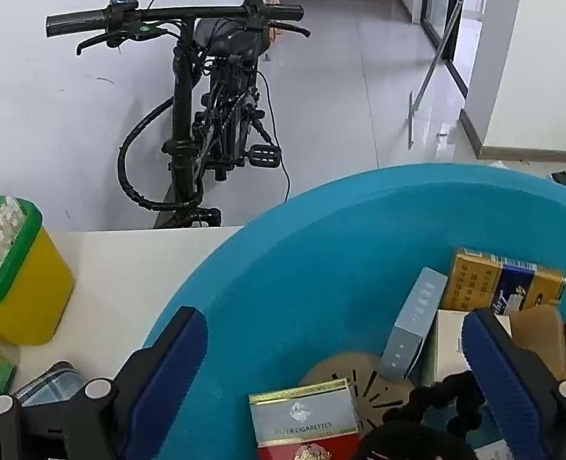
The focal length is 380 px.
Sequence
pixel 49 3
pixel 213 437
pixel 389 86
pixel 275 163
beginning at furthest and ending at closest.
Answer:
pixel 389 86, pixel 275 163, pixel 49 3, pixel 213 437

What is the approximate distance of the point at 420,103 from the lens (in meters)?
1.771

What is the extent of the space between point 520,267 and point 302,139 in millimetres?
1488

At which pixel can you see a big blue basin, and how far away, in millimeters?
(311,261), 223 millimeters

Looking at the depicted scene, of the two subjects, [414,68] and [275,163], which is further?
[414,68]

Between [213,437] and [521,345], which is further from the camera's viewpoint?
[521,345]

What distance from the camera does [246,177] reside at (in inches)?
56.88

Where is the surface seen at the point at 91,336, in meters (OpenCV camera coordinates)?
(-0.161, 0.089, 0.279)

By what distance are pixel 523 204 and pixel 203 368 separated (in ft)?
0.725

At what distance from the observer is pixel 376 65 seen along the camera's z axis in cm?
209.5

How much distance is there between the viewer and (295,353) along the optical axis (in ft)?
0.753

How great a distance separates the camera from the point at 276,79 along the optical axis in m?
2.045

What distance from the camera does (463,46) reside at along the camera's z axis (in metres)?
2.113

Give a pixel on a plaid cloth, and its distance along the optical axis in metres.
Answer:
(52, 385), 0.224 metres

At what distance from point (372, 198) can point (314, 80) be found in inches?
77.22

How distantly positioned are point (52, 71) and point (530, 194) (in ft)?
2.948

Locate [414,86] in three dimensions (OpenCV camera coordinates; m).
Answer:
(0.714, -0.793, 1.898)

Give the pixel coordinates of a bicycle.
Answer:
(206, 113)

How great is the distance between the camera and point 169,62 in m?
1.300

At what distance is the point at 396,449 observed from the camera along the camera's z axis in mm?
143
